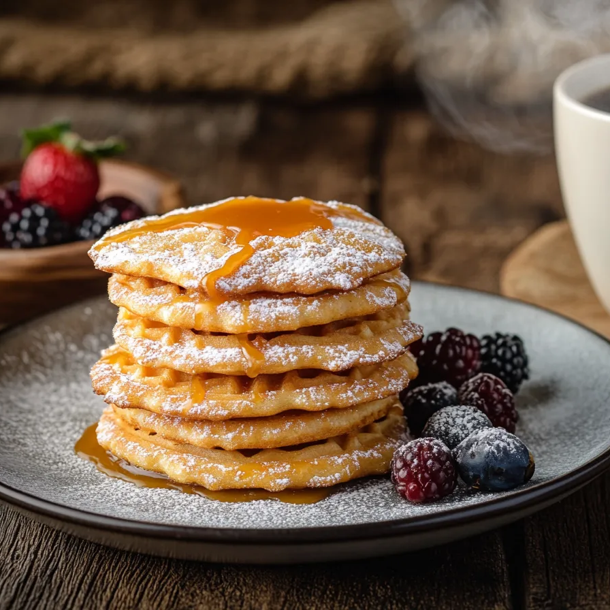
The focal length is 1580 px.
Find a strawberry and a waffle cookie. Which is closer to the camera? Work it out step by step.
Strawberry: pixel (62, 168), depth ≈ 56.3 cm
Waffle cookie: pixel (254, 346), depth ≈ 39.8 cm
Depths: 39.8 < 56.3
Closer: waffle cookie
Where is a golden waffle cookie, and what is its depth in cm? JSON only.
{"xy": [242, 389], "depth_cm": 40.2}
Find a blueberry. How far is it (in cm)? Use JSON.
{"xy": [493, 460], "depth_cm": 38.8}
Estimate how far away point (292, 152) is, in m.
0.723
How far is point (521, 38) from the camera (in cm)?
76.3
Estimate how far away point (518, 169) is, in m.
0.716
